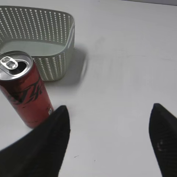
Centering the tool tip on the cola at pixel (25, 92) calls for a sideways translation of 11.5 centimeters left.
The approach depth from the fingertips to the cola at pixel (25, 92) is about 12.4 centimeters.
